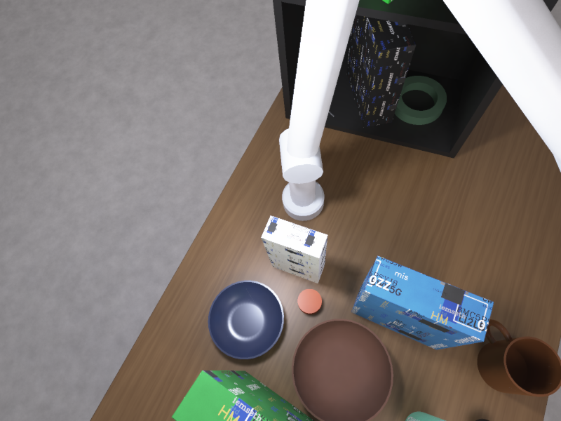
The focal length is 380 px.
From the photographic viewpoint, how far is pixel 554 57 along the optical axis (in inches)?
11.14

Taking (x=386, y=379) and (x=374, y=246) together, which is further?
(x=374, y=246)

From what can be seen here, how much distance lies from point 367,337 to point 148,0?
87.23 inches

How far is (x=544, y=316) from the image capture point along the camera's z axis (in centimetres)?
67.9

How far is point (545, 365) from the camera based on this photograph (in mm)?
595

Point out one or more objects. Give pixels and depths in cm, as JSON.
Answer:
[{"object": "cap", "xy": [309, 302], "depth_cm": 70.3}, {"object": "box", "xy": [378, 67], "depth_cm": 67.5}, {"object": "mug", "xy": [522, 364], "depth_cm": 65.0}]

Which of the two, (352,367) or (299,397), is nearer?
(299,397)

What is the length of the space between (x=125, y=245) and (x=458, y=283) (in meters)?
1.30

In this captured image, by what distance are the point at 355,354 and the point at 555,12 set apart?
6.883 feet

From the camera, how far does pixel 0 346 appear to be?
1463 mm

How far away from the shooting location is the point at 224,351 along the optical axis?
0.67m

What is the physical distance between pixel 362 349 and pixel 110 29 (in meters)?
2.14

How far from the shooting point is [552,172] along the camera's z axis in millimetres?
783

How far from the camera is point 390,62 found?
669mm

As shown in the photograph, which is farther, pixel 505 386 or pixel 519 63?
pixel 505 386

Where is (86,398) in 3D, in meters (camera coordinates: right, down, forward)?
(-0.691, 0.668, 1.368)

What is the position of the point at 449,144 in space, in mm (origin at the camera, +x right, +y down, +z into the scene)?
(357, -140, 811)

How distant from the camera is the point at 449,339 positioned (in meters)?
0.56
